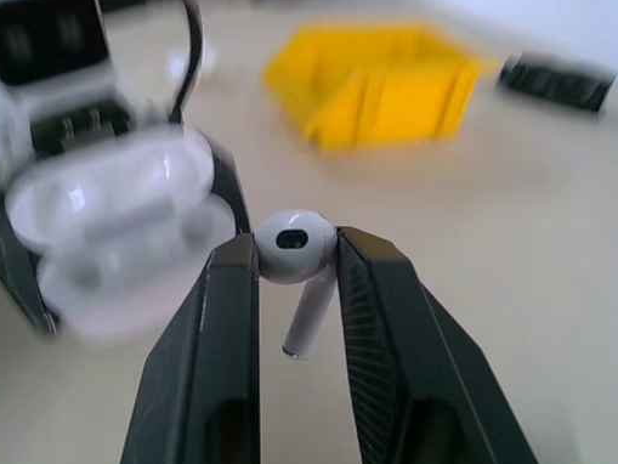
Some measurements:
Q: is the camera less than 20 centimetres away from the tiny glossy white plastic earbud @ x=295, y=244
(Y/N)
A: Y.
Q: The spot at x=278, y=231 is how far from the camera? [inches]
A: It's roughly 4 inches from the lens.
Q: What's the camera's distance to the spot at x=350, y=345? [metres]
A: The depth is 0.09 metres.
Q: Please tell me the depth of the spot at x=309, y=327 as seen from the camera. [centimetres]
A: About 11 centimetres.
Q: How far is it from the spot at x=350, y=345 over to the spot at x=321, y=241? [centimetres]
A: Roughly 2 centimetres in a straight line.
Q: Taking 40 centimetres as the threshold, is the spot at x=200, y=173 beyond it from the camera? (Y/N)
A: N.
